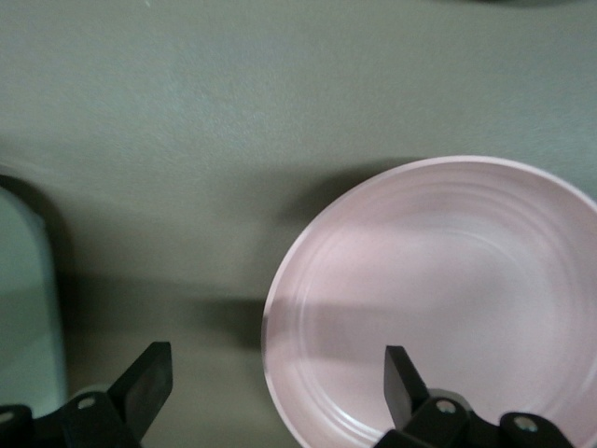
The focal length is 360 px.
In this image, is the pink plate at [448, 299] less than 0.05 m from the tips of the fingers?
no
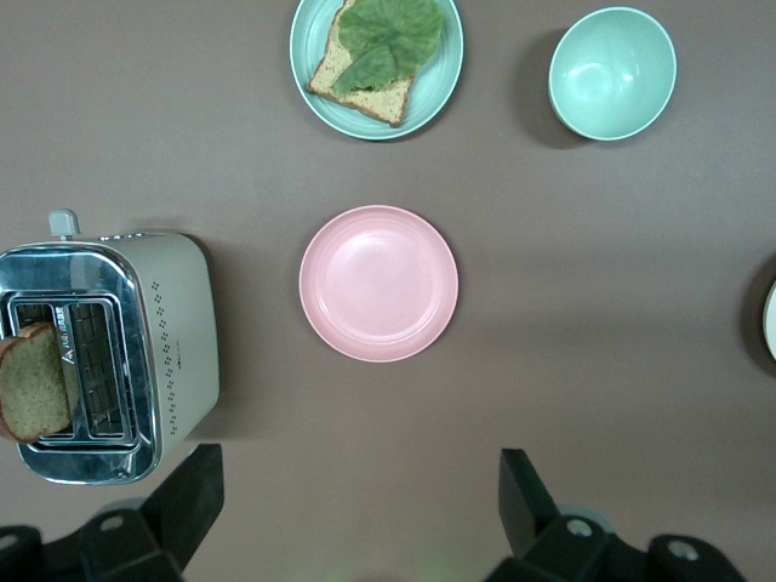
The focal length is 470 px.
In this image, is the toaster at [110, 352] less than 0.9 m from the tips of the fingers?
yes
